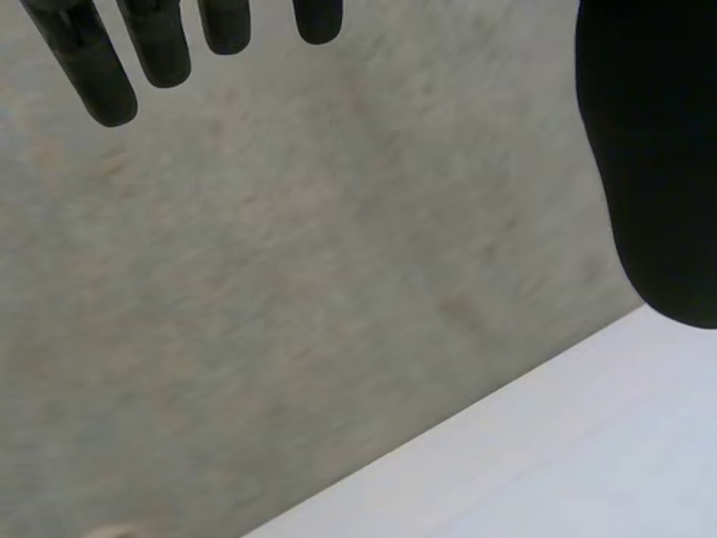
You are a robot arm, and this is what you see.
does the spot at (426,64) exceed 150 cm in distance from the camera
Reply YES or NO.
NO
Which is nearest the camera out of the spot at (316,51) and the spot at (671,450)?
the spot at (671,450)
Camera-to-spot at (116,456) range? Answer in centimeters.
approximately 56.6 cm
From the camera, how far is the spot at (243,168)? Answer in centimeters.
approximately 59.9 cm
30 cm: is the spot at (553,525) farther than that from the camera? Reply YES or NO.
YES
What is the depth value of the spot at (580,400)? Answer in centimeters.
approximately 56.1 cm
